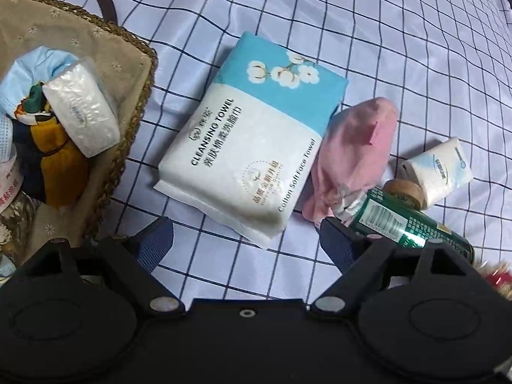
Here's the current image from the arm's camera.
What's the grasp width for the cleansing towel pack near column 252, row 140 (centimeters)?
9.1

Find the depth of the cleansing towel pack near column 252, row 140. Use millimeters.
192

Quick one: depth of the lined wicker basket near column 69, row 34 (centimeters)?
16.3

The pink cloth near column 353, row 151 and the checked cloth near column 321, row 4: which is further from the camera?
checked cloth

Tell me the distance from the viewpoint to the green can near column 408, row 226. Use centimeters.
19.1

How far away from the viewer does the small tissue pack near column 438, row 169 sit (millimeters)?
216

